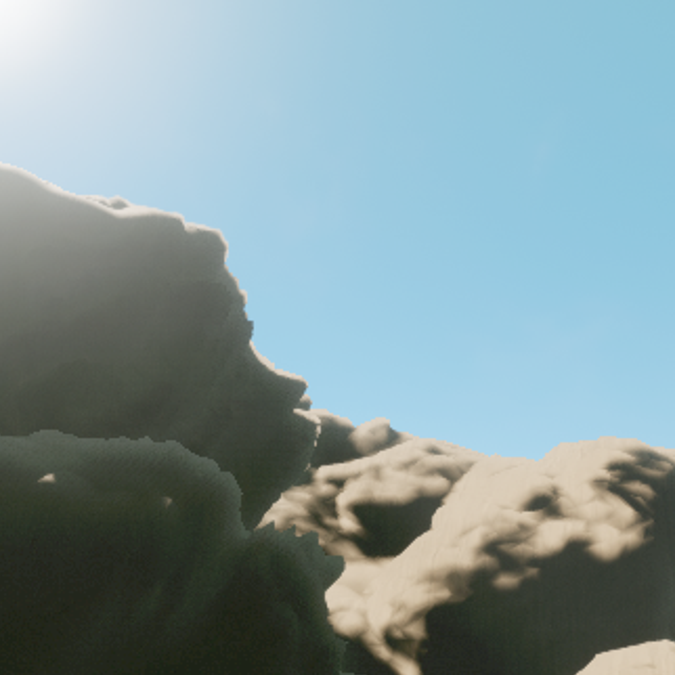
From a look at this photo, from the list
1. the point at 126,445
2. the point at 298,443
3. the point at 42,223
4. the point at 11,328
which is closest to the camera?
the point at 126,445

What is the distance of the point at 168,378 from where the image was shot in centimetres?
3734

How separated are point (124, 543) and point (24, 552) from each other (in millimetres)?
2085

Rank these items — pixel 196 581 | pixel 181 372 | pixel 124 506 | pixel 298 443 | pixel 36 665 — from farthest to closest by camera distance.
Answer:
1. pixel 298 443
2. pixel 181 372
3. pixel 196 581
4. pixel 124 506
5. pixel 36 665

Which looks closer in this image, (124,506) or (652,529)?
(124,506)

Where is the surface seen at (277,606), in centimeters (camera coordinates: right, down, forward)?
(-157, 659, 1631)

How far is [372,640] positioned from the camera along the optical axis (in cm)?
7310

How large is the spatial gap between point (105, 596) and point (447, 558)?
7025cm

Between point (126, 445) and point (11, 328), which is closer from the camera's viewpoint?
point (126, 445)

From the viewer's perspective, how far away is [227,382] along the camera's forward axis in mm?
44798

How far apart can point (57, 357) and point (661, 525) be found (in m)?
73.6

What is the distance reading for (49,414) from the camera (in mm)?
28887

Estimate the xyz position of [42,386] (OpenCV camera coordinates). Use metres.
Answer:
(-13.37, 2.25, 28.51)

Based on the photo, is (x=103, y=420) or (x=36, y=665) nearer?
(x=36, y=665)

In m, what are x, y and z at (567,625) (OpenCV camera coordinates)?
(22.87, 29.87, 73.77)

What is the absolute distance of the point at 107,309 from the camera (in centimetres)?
3258

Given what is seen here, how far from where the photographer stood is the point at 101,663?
13.8 meters

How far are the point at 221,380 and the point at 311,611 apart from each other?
27133 mm

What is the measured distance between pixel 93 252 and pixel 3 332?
7128mm

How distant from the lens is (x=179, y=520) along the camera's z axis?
1486cm

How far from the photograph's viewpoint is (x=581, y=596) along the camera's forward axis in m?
74.2

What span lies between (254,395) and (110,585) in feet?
118

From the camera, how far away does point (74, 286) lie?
3202 centimetres
